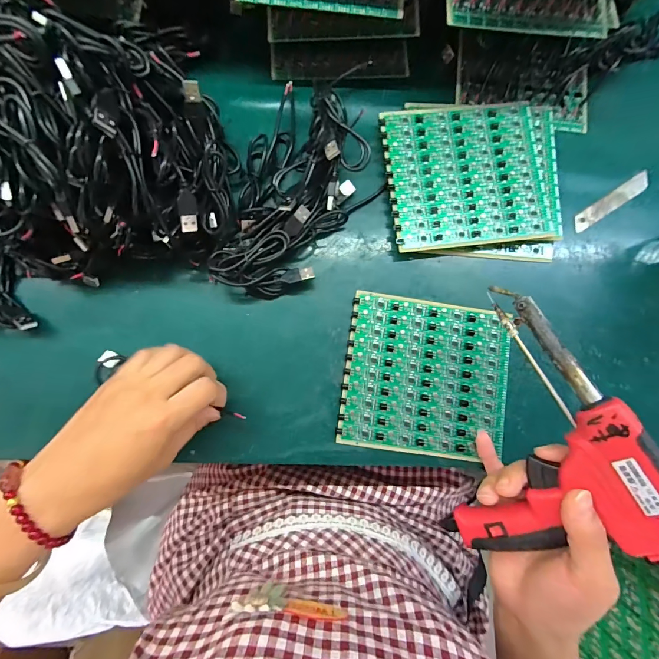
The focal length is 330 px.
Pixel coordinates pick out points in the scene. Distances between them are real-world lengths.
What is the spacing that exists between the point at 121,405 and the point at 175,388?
0.112ft

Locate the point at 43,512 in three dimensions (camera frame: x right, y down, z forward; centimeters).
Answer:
(-17.4, 11.1, 20.3)

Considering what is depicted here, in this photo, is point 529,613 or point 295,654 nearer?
point 295,654

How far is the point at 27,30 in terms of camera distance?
22.0cm

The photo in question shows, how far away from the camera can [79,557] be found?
467mm

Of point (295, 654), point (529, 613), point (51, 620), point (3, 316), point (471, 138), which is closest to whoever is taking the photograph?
point (295, 654)

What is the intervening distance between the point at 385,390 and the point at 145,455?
198 millimetres

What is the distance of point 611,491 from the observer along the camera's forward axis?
0.697 feet

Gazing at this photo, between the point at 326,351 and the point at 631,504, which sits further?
the point at 326,351

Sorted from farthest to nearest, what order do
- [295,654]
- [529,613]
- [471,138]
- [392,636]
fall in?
[471,138]
[529,613]
[392,636]
[295,654]

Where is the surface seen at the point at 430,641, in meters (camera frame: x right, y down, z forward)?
(0.061, 0.190, 0.203)

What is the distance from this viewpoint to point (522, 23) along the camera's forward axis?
27.4cm

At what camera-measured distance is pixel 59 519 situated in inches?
8.14

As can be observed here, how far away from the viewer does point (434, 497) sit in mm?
382

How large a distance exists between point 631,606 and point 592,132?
3.548 feet

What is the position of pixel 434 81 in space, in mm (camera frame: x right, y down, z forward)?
(109, -259, 348)

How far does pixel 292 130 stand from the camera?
0.334m

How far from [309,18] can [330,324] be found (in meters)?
0.289

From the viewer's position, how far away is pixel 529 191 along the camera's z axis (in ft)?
1.074

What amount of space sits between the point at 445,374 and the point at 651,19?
42.1 cm

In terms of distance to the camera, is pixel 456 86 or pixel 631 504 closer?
pixel 631 504

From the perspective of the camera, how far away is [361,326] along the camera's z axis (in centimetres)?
31.6

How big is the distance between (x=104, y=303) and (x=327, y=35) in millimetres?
331
